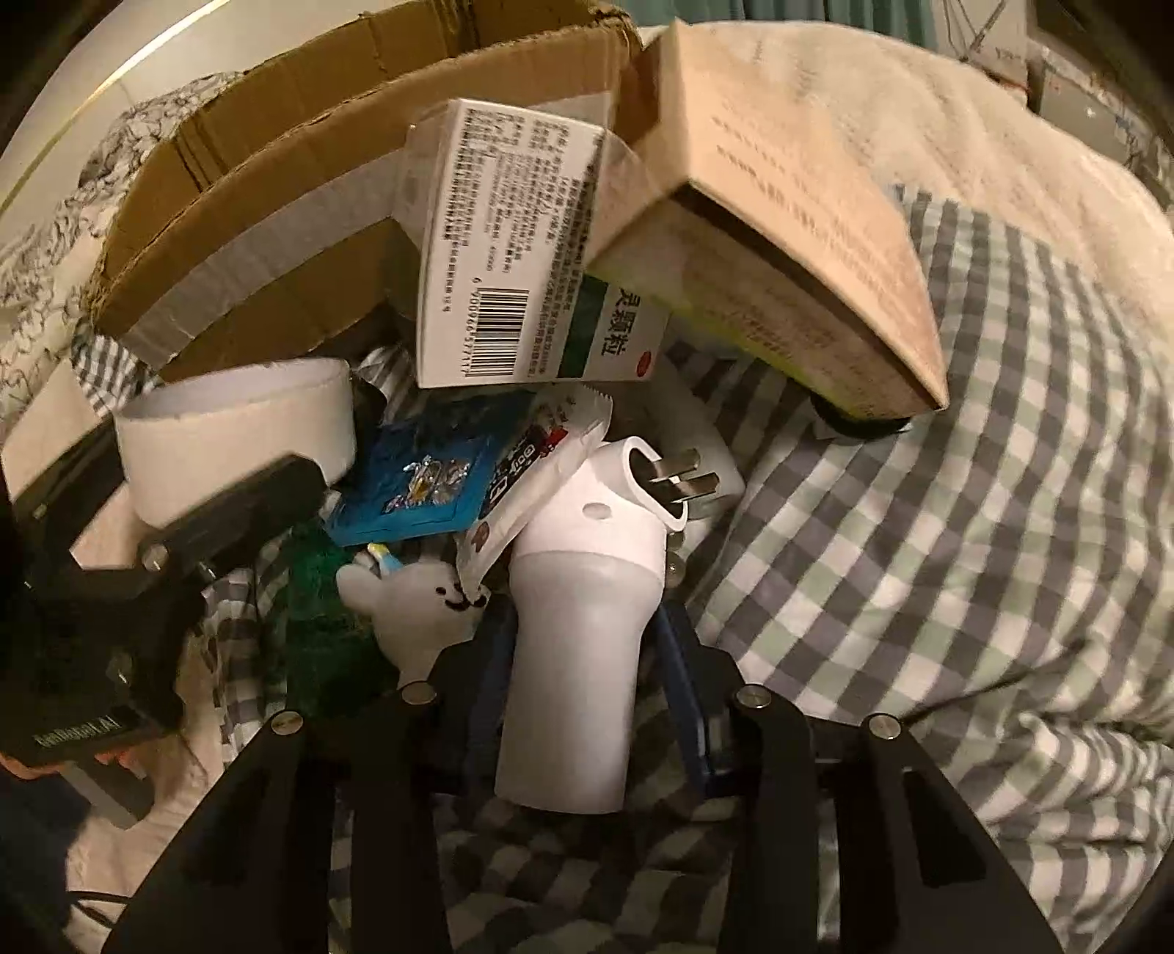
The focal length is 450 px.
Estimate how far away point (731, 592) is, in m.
0.114
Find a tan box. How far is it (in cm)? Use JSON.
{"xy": [778, 243], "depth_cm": 5.9}
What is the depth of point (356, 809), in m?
0.047
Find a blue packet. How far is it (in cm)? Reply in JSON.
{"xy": [419, 485], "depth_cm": 15.2}
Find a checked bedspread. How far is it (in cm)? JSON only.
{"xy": [954, 514], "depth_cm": 9.2}
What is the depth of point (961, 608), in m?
0.079
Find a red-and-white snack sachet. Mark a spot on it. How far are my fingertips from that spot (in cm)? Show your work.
Where the fingertips would meet: at (590, 617), depth ≈ 12.9 cm
Red-and-white snack sachet: at (536, 470), depth ≈ 12.1 cm
Forward = object depth - fingertip depth = 12.1 - 12.9 = -0.8 cm
Right of the fingertips ≈ -1.5 cm
Down from the fingertips ≈ -4.2 cm
Straight-line distance = sqrt(forward^2 + right^2 + down^2) = sqrt((-0.8)^2 + (-1.5)^2 + (-4.2)^2) = 4.5 cm
